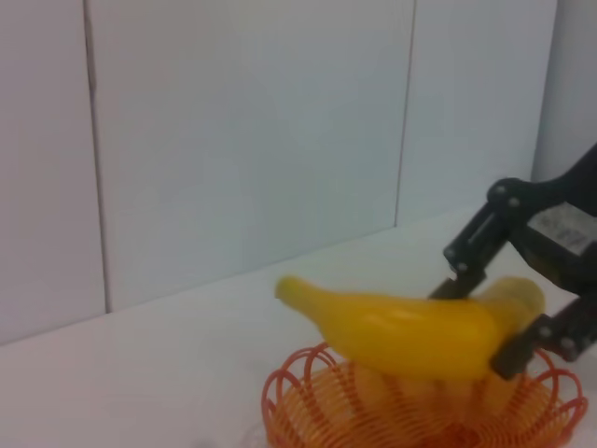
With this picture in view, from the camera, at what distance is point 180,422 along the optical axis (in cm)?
34.2

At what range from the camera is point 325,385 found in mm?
320

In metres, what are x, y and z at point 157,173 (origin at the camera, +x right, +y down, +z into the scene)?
(-0.111, -0.044, 0.470)

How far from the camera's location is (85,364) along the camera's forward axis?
0.400m

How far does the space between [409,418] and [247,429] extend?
0.094 metres

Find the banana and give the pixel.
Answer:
(411, 331)

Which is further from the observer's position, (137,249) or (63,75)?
(137,249)

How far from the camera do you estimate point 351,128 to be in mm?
620

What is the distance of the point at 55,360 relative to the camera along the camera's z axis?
1.326ft

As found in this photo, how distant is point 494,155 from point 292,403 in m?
0.668

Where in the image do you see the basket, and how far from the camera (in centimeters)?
(309, 411), 30.6 centimeters

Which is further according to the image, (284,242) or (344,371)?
(284,242)

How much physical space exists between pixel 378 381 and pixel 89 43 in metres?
0.302

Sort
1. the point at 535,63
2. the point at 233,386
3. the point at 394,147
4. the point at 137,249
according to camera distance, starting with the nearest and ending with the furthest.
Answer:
1. the point at 233,386
2. the point at 137,249
3. the point at 394,147
4. the point at 535,63

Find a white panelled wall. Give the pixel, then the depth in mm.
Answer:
(233, 121), 510 mm

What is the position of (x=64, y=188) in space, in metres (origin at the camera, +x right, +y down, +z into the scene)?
(-0.167, -0.028, 0.421)

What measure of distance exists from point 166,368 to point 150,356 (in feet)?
0.074

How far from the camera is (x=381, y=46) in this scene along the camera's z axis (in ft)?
2.035

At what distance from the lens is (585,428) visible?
347mm

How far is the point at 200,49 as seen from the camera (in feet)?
1.534
